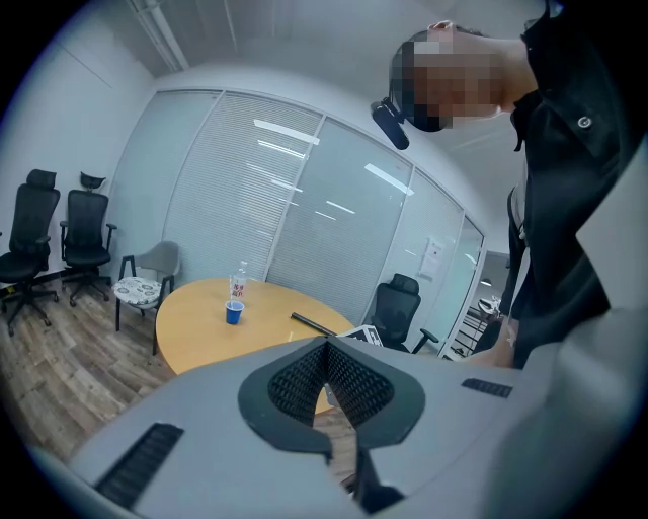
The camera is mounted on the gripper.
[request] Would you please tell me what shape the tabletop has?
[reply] The tabletop has a rounded shape.
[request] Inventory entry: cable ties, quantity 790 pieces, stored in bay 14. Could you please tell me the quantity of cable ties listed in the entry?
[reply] 790 pieces
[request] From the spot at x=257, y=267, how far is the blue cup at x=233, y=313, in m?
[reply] Around 0.80 meters.
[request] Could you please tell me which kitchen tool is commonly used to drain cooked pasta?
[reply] A colander
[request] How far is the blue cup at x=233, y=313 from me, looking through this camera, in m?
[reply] Around 0.52 meters.
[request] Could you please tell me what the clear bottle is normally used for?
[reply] It is normally used for holding a drink, such as water.
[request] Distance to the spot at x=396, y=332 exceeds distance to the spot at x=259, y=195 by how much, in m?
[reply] Around 0.28 meters.
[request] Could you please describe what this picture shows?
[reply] A wide-angle view of an office room with a wooden-topped table, several chairs and glass partitions, with a person in dark clothing standing on the right and a dark gripper in the foreground.
